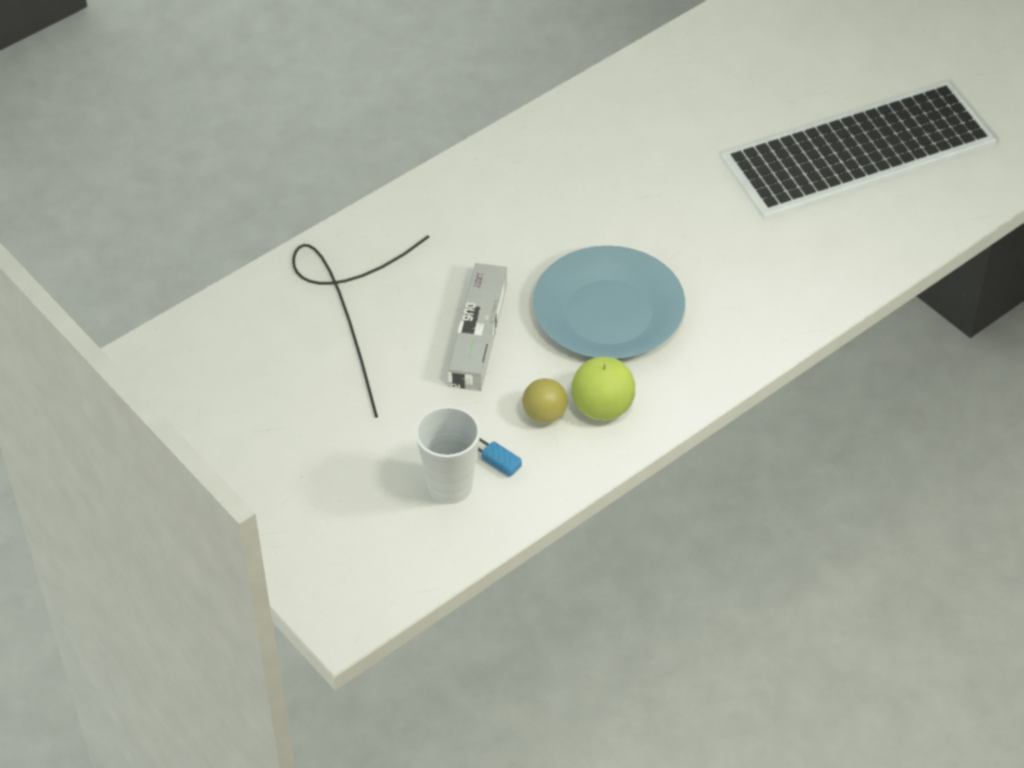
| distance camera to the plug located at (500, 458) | 2.8 m |
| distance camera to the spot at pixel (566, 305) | 3.0 m |
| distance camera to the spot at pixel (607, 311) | 2.9 m |
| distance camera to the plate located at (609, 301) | 3.0 m |
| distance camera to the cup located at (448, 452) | 2.8 m |
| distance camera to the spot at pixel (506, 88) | 4.5 m |
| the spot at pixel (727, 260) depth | 3.0 m |
